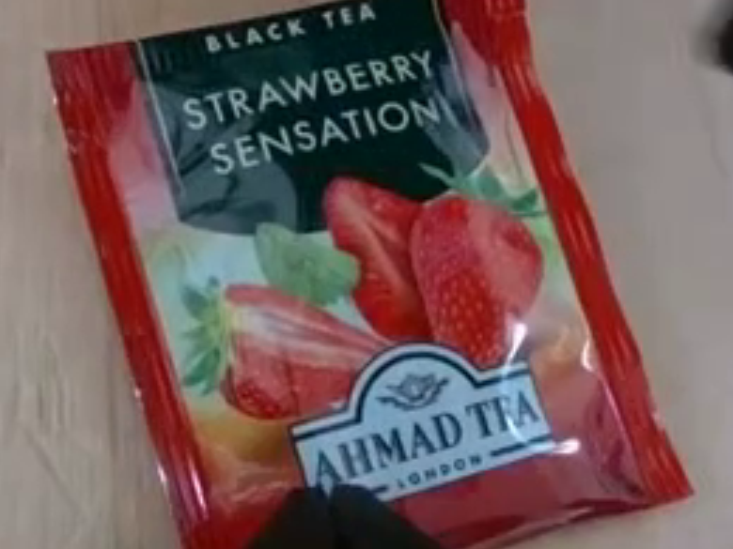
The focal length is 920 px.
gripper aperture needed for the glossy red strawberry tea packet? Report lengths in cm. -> Approx. 5.4 cm.
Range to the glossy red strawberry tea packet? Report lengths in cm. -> Approx. 9.7 cm.
